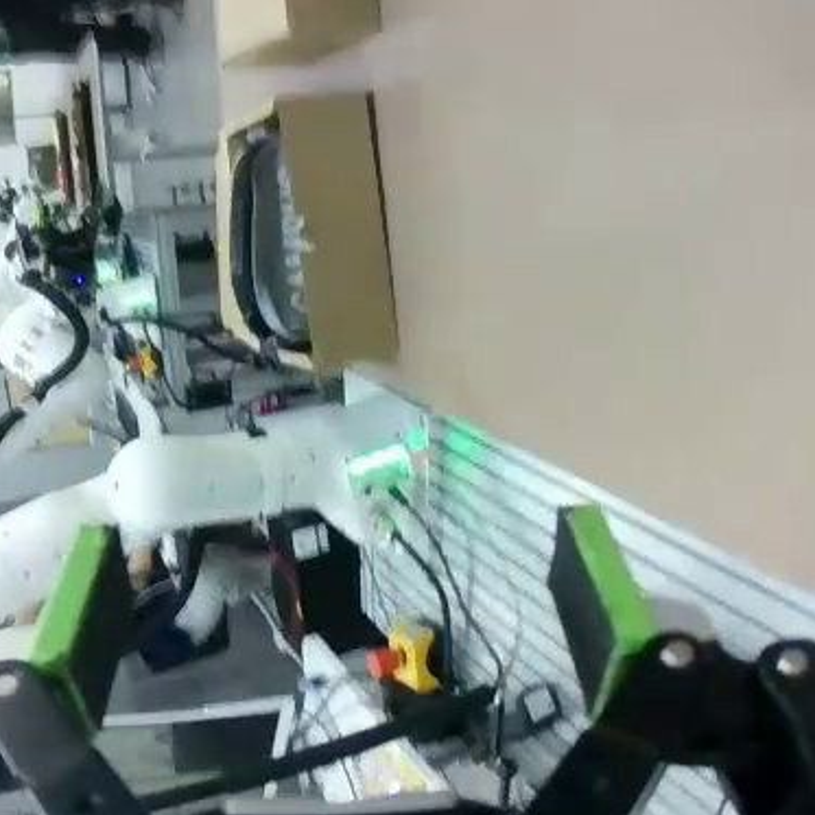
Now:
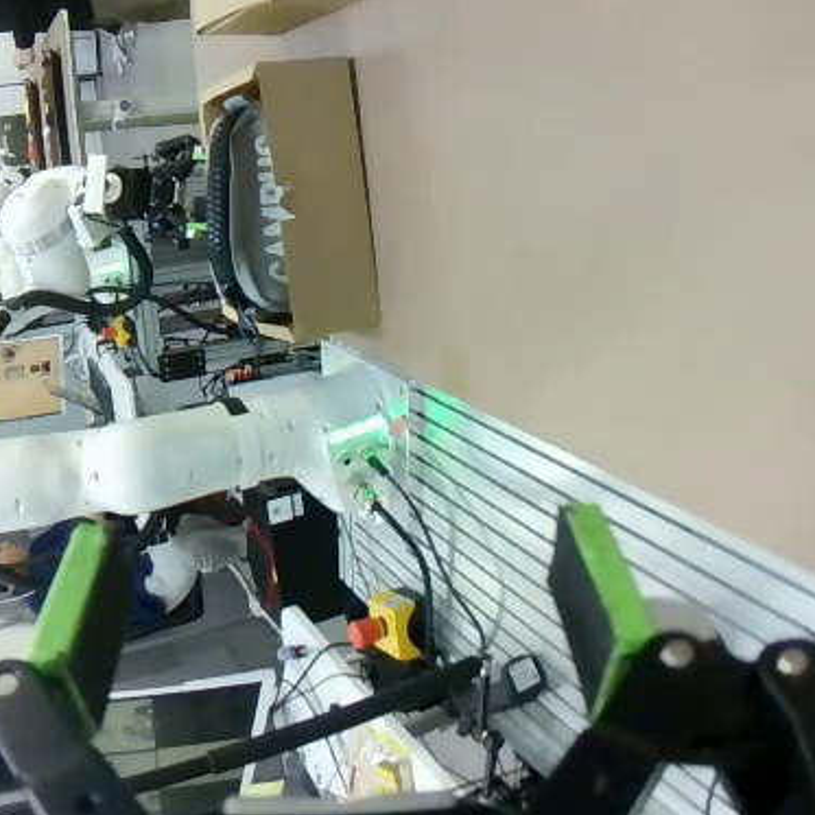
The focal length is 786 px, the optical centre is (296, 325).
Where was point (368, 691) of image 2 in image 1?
[385, 719]
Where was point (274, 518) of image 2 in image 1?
[299, 552]
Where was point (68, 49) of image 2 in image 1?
[97, 80]
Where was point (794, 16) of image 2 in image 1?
[792, 43]
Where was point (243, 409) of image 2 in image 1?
[263, 432]
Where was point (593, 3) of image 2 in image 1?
[599, 35]
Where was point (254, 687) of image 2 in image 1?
[273, 716]
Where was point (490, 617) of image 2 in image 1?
[507, 647]
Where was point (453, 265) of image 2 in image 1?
[468, 294]
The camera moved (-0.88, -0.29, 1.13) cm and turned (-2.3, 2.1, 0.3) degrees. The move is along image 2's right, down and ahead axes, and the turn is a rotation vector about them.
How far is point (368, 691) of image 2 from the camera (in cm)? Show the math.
In image 1: (385, 719)
Lens distortion: too large to triangulate
Depth ≈ 94.7 cm
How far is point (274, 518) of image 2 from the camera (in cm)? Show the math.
In image 1: (299, 552)
Lens distortion: small
Without the rotation = (299, 552) rotated by (2.3, -2.1, -0.3) degrees = (271, 518)
Disparity in x = 271 - 274 = -3 px, too small to triangulate
Depth ≈ 237.6 cm
